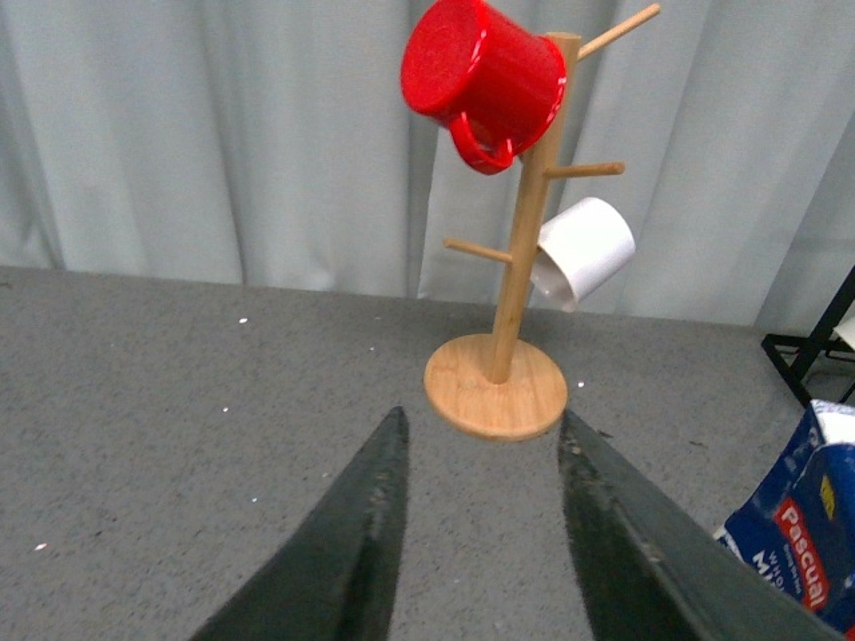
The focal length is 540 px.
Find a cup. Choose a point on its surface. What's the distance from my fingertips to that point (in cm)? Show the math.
Where the fingertips would meet: pixel (480, 425), depth ≈ 10.2 cm
Cup: pixel (585, 243), depth ≈ 40.1 cm
Ahead = object depth - fingertip depth = 40.1 - 10.2 = 29.9 cm
Right of the fingertips ≈ 10.9 cm
Down from the fingertips ≈ -8.2 cm
Distance = √(ahead² + right² + down²) = √(29.9² + 10.9² + (-8.2)²) = 32.9 cm
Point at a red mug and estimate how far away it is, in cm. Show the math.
Pixel: (488, 79)
Edges: (436, 121), (525, 31)
Span in the image = √((525 - 436)² + (121 - 31)²) = 127 px
Actual span ≈ 6.8 cm
Depth = focal length · actual span / span in the image = 540 · 6.8 / 127 = 28.9 cm
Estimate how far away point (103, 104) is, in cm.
48.9
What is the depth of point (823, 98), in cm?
46.4
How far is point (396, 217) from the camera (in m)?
0.54
